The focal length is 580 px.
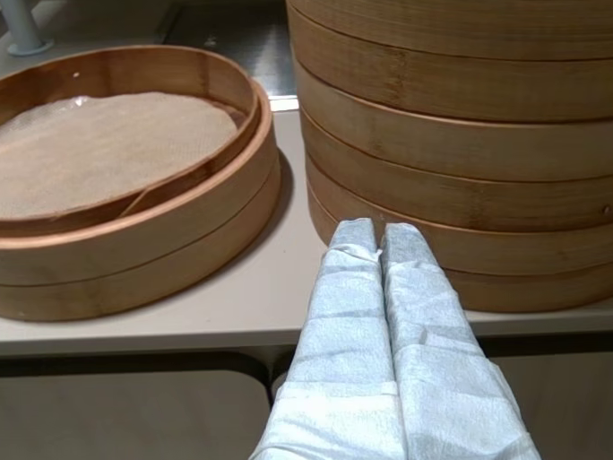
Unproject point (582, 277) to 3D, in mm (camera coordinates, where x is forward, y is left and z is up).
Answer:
(337, -163, -28)

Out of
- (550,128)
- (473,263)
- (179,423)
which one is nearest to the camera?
(550,128)

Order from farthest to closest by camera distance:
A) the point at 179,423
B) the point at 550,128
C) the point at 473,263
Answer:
the point at 179,423 → the point at 473,263 → the point at 550,128

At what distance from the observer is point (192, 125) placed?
1.637 feet

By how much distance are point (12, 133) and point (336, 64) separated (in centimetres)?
34.3

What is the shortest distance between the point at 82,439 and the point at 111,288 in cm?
14.4

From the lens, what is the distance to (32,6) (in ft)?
2.995

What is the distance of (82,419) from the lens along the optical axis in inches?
16.58

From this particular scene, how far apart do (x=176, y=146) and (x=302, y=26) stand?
0.619 ft

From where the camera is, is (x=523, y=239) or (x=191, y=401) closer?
(x=523, y=239)

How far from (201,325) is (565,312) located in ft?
0.752

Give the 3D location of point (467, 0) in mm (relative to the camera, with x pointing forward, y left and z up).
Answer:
(253, -70, 99)

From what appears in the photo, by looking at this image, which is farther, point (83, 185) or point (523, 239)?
point (83, 185)

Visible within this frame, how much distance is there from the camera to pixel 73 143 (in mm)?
497

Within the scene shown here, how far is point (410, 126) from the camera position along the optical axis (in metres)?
0.304

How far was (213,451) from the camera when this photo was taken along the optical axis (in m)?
0.441

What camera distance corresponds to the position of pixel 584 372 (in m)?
0.375

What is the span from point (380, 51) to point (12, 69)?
614mm

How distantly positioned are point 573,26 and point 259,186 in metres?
0.233

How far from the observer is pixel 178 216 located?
371 millimetres

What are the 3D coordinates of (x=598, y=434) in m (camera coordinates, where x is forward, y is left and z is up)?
(0.421, -0.220, -0.154)

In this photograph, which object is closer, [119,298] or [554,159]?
[554,159]

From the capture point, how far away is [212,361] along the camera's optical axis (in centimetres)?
38.6
